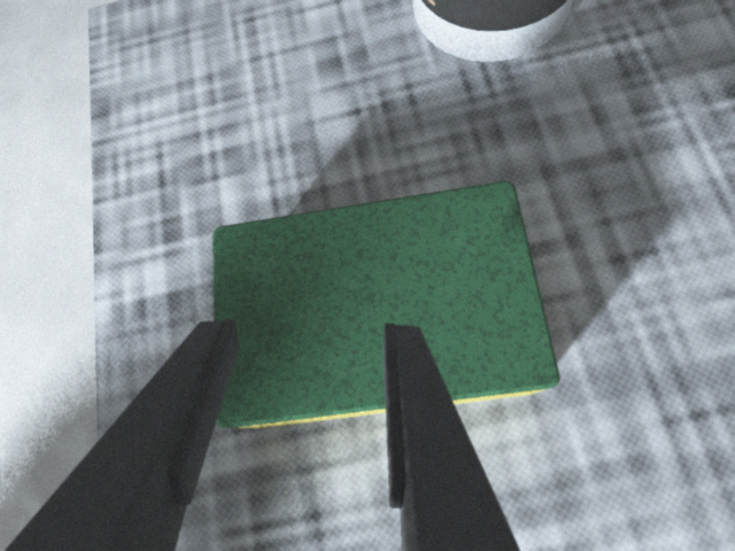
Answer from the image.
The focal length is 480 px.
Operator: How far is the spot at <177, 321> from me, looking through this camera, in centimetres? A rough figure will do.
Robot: Approx. 17 centimetres
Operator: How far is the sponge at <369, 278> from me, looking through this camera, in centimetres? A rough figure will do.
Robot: Approx. 13 centimetres
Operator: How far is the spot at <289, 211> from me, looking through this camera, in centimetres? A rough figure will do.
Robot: Approx. 18 centimetres
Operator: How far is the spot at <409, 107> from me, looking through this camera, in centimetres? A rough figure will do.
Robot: Approx. 18 centimetres
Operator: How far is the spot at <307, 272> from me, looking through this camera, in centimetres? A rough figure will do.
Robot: Approx. 14 centimetres
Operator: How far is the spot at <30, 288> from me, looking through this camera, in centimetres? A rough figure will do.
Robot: Approx. 18 centimetres
